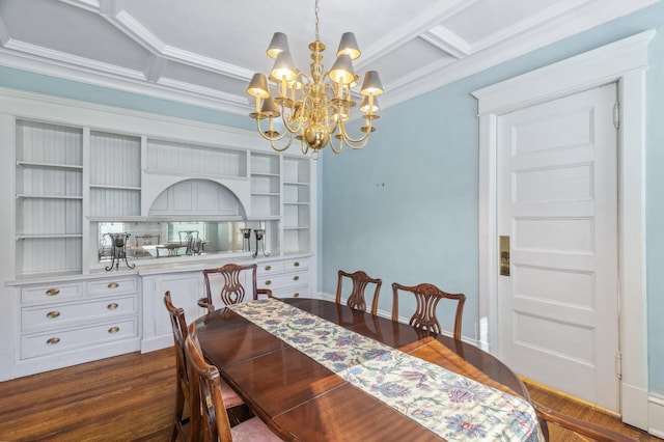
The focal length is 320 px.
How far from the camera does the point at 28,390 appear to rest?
8.05ft

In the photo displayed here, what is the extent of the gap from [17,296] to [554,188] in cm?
438

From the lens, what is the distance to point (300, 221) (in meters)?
4.62

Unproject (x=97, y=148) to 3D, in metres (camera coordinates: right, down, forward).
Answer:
(-2.36, -0.73, 3.19)

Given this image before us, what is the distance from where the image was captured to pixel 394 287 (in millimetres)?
2088

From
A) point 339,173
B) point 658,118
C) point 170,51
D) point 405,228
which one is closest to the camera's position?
point 658,118

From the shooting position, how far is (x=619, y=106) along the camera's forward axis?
204 cm

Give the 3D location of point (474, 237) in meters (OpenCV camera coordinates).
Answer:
(1.26, 0.14, 2.79)

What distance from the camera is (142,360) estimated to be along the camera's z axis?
2949 millimetres

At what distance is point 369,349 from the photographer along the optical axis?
1532 millimetres

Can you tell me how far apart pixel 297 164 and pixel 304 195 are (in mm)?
479

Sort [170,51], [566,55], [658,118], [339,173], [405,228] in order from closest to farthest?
1. [658,118]
2. [566,55]
3. [170,51]
4. [405,228]
5. [339,173]

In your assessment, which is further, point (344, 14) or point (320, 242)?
point (320, 242)

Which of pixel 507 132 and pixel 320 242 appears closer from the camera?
pixel 507 132

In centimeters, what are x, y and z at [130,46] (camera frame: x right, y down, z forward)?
(-169, -147, 266)

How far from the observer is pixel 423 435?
927 mm

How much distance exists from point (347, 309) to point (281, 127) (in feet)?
9.76

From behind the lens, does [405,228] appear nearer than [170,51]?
No

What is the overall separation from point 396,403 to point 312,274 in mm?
3316

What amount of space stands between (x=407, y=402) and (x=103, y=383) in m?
2.65

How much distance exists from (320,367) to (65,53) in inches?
134

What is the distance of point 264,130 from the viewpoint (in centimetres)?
411

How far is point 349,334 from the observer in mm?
1729
